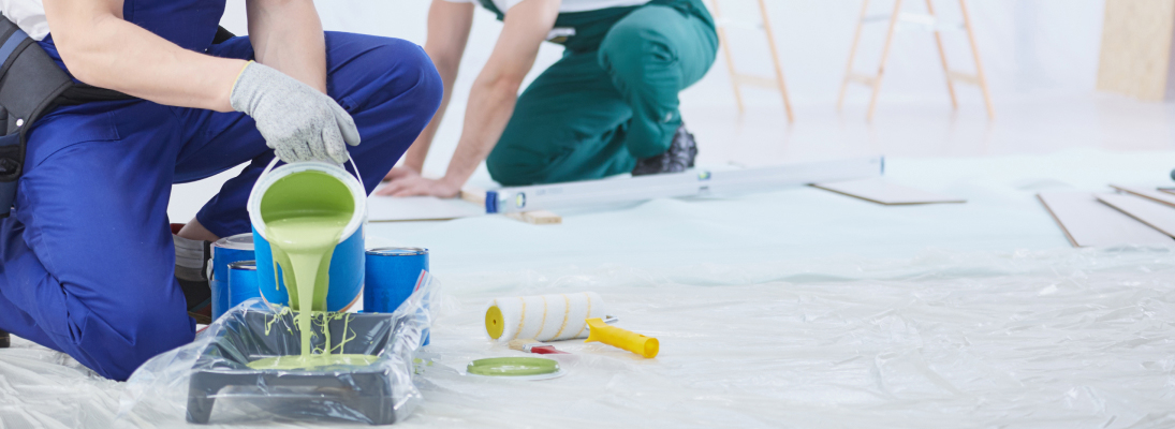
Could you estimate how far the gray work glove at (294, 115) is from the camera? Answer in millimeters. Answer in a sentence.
From where the picture was taken, the gray work glove at (294, 115) is about 2130 millimeters away.

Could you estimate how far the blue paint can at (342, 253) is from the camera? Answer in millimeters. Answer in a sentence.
From where the picture was taken, the blue paint can at (342, 253) is about 2184 millimeters away.

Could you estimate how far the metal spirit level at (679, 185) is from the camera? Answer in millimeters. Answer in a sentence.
From where the picture was taken, the metal spirit level at (679, 185) is about 4052 millimeters away.

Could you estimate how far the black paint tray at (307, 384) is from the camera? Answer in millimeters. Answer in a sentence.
From where the picture was taken, the black paint tray at (307, 384) is about 2005 millimeters away.

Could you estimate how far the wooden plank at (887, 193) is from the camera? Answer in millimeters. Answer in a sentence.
From where the picture was taken, the wooden plank at (887, 193) is about 4147 millimeters away.

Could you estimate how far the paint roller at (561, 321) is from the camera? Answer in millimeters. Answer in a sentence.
From where the picture was taken, the paint roller at (561, 321) is about 2484 millimeters away.

